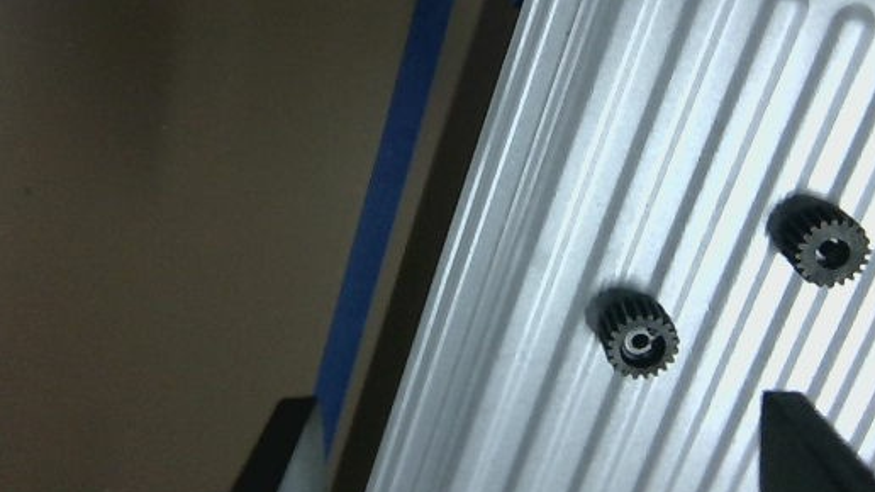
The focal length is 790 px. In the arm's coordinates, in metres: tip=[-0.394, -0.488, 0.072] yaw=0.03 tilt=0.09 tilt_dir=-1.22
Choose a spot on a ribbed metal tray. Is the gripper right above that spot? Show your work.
Ribbed metal tray: at (748, 31)
Spot straight below the gripper: (511, 279)
Gap right in the image ≈ 0.066 m
Gap up in the image ≈ 0.071 m
Image right, in the arm's axes = (cos(yaw), sin(yaw)) = (cos(0.03), sin(0.03)) = (1.000, 0.030)
Image up, in the arm's axes = (-sin(yaw), cos(yaw)) = (-0.030, 1.000)
Move = gap right × image right + gap up × image up = 0.066 × (1.000, 0.030) + 0.071 × (-0.030, 1.000) = (0.064, 0.073) m
Goal = tip + move = (-0.394, -0.488) + (0.064, 0.073) = (-0.330, -0.415) m
Length of the move = √(0.064² + 0.073²) = 0.097 m
Lined up (within 0.02 m)? 0.097 ≥ 0.02, so no
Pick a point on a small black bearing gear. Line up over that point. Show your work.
Small black bearing gear: at (823, 243)
Spot straight below the gripper: (511, 279)
Gap right in the image ≈ 0.088 m
Gap up in the image ≈ 0.010 m
Image right, in the arm's axes = (cos(yaw), sin(yaw)) = (cos(0.03), sin(0.03)) = (1.000, 0.030)
Image up, in the arm's axes = (-sin(yaw), cos(yaw)) = (-0.030, 1.000)
Move = gap right × image right + gap up × image up = 0.088 × (1.000, 0.030) + 0.010 × (-0.030, 1.000) = (0.088, 0.013) m
Goal = tip + move = (-0.394, -0.488) + (0.088, 0.013) = (-0.306, -0.475) m
Length of the move = √(0.088² + 0.013²) = 0.089 m
Lined up before moving (within 0.02 m)? 0.089 ≥ 0.02, so no
